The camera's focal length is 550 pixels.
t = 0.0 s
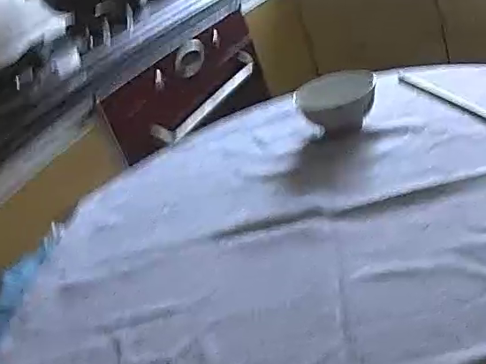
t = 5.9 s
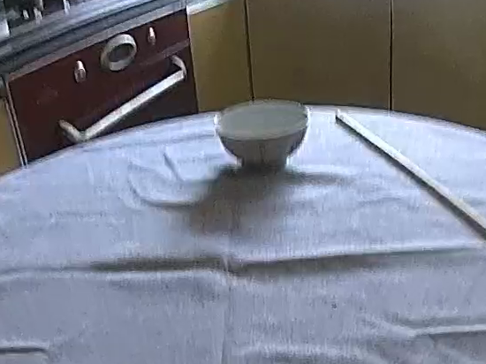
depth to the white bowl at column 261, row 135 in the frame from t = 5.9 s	24 in
